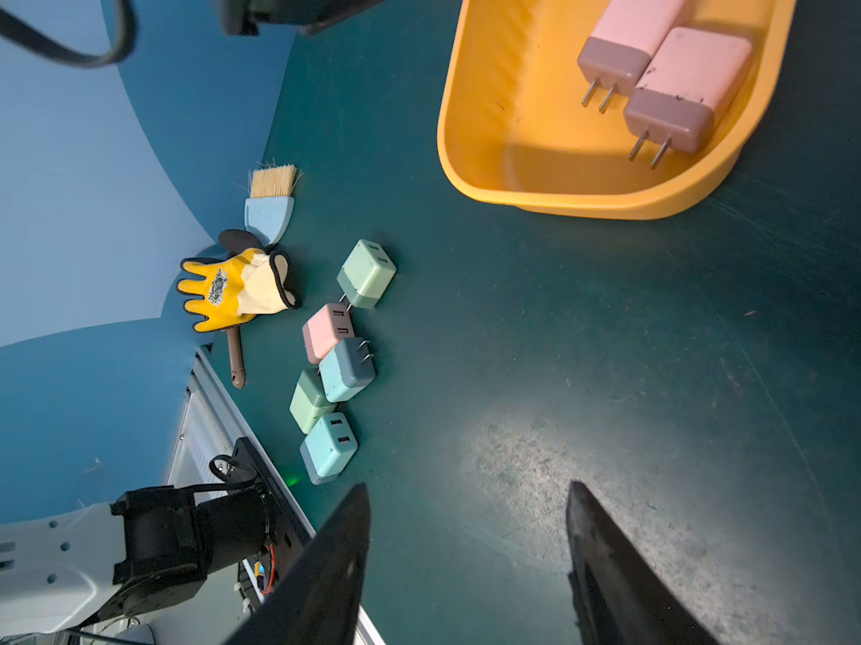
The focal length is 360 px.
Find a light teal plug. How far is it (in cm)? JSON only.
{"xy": [364, 276], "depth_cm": 31.7}
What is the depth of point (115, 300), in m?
0.496
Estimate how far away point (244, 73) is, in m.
0.490
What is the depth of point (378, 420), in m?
0.324
